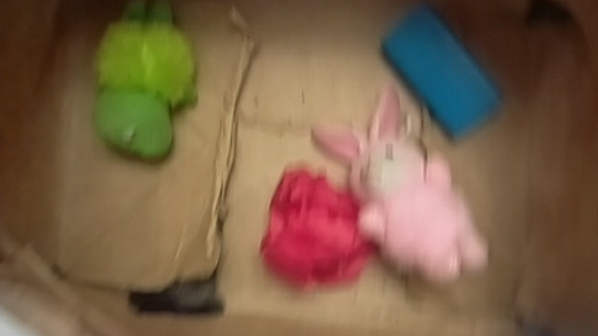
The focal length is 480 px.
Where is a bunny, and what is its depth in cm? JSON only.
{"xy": [419, 221], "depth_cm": 22.2}
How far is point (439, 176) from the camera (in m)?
0.230
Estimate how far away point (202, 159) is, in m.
0.257
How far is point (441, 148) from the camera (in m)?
0.257
